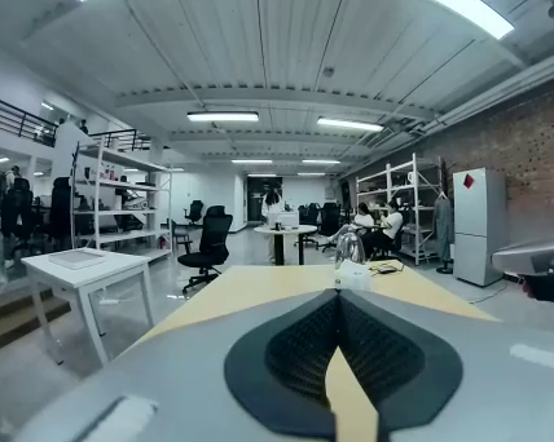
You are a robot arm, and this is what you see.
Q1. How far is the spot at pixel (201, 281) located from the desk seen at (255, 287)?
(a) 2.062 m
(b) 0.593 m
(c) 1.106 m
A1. (a) 2.062 m

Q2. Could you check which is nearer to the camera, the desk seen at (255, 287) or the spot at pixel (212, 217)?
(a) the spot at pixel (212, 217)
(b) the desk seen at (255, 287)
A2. (b) the desk seen at (255, 287)

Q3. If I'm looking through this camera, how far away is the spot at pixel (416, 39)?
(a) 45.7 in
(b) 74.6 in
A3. (a) 45.7 in

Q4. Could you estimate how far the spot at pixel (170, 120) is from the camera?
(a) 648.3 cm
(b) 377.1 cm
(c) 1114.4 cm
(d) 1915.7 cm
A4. (b) 377.1 cm

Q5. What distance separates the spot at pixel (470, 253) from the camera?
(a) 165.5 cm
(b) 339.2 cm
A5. (a) 165.5 cm

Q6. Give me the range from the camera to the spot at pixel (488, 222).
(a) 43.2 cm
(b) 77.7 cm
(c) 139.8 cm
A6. (c) 139.8 cm

